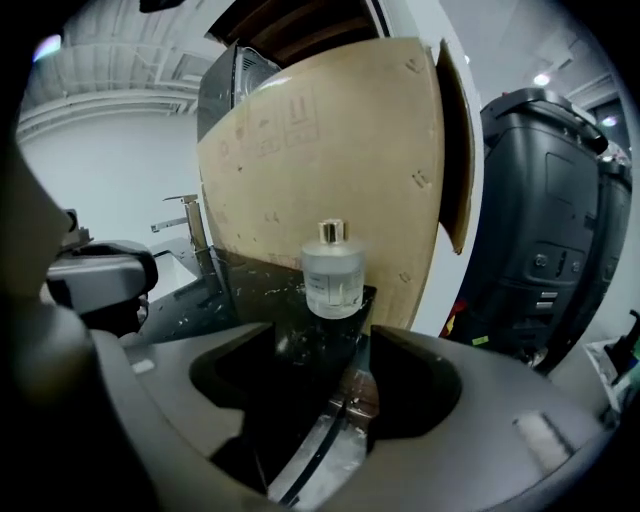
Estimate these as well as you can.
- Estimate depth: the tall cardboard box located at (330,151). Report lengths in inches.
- about 6.3 inches
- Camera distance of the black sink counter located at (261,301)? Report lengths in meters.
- about 0.187 meters
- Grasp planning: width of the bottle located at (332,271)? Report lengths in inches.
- about 2.4 inches
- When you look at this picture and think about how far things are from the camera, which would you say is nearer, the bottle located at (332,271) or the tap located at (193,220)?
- the bottle
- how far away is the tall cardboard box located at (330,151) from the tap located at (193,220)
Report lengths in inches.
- about 16.8 inches
